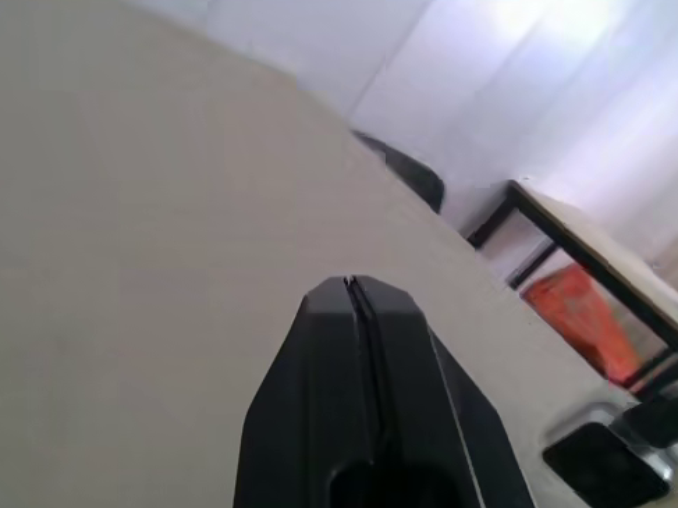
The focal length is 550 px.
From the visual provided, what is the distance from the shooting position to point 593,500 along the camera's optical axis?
249 millimetres

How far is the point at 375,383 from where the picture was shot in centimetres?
6.9

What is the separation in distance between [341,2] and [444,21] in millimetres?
245

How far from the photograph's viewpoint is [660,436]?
0.24 metres

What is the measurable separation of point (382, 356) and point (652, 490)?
220 millimetres

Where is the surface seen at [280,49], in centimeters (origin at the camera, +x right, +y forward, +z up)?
(-9.0, 81.6, 31.3)

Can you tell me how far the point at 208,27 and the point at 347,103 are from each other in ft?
1.08

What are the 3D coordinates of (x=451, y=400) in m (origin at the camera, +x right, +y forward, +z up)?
(0.014, 0.068, -0.018)

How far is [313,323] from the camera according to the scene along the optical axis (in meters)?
0.08

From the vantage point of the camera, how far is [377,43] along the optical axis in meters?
0.93

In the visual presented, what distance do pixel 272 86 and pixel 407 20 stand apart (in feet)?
0.98

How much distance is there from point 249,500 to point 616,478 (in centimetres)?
23.6

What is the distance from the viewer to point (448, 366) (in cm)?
7.3

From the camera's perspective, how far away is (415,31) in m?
0.96

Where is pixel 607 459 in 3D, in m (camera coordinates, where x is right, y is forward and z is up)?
(0.118, 0.245, -0.091)

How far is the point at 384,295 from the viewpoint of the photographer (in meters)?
0.09

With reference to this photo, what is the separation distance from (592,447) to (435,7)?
2.863 feet

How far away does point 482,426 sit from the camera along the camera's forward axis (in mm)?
67
